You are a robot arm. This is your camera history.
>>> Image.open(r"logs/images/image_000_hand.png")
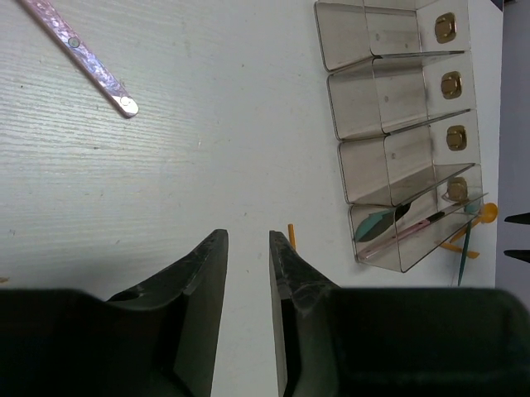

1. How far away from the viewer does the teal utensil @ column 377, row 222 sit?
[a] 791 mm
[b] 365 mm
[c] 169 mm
b
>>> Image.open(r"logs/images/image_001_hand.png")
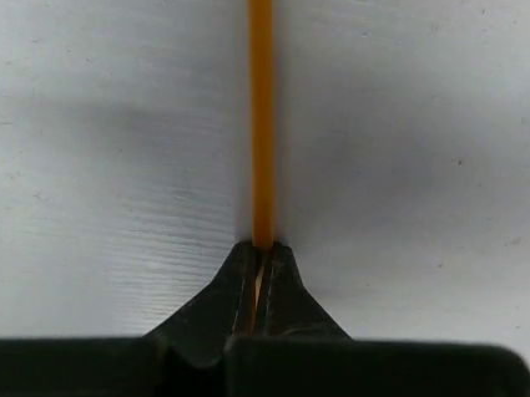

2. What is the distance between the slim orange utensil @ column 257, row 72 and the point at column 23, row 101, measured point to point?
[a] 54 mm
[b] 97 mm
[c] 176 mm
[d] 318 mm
a
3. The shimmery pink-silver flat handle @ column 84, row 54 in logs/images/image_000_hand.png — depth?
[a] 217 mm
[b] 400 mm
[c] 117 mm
a
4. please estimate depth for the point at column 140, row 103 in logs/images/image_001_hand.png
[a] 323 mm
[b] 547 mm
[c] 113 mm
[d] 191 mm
c
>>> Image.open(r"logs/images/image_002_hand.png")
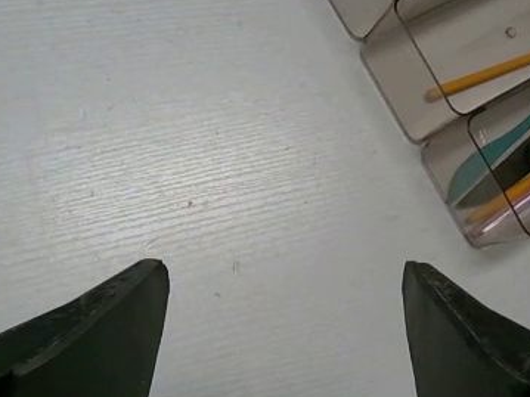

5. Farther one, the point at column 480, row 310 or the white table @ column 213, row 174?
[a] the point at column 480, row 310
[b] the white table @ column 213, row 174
b
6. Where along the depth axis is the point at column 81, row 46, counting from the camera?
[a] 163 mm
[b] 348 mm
b
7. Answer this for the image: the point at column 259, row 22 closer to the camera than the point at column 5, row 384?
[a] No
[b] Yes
a
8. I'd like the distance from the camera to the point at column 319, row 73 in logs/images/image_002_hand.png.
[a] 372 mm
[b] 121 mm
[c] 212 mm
a
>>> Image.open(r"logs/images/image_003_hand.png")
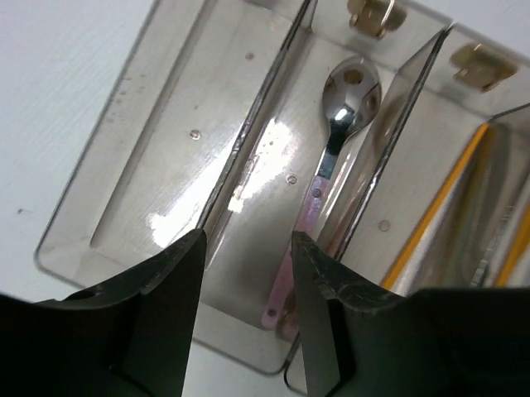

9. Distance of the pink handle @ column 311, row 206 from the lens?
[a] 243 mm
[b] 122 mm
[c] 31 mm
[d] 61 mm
a
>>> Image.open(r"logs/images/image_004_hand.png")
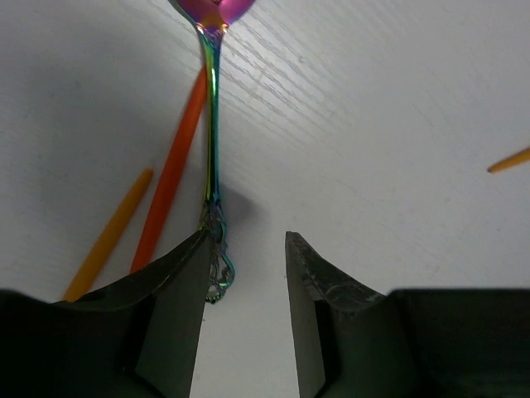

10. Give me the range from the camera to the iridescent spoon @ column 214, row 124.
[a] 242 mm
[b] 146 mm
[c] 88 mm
b
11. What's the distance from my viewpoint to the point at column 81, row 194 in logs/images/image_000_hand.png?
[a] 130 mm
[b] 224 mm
b
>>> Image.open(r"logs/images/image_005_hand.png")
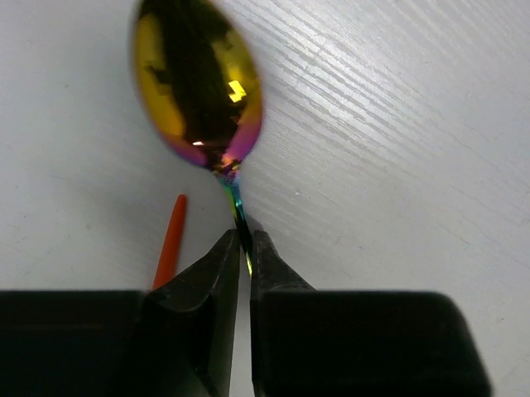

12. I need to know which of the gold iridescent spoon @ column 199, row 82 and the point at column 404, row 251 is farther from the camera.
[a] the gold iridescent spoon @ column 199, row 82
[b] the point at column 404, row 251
b
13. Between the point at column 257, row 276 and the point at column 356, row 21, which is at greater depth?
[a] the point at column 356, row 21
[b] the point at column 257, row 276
a
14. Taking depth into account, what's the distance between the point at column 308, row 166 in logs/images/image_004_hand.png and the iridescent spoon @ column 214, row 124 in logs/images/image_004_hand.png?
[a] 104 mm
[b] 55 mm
b
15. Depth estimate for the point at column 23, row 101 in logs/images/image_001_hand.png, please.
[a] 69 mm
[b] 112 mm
b
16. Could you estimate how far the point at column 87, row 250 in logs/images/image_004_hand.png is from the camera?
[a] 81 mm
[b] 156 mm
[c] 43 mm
b
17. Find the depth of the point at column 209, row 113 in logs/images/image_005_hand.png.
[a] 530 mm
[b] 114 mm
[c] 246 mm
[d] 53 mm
b
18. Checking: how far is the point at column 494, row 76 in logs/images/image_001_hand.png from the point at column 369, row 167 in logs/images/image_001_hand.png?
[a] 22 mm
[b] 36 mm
b
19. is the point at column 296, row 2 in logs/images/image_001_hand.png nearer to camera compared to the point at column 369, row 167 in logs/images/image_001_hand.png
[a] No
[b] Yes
b
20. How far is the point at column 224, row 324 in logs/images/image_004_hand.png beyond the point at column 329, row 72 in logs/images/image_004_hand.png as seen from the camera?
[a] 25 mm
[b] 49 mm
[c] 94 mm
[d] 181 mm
b
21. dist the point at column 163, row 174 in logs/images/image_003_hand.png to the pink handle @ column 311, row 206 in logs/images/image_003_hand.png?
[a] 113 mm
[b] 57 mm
a
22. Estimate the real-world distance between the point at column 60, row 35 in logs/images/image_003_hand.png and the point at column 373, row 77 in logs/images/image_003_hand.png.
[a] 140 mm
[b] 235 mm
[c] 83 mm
b
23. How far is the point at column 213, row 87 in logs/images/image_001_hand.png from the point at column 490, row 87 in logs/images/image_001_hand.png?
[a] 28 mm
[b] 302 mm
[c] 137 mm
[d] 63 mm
d
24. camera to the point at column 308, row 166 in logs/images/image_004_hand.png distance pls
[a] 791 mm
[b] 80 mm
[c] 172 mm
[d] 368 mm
c
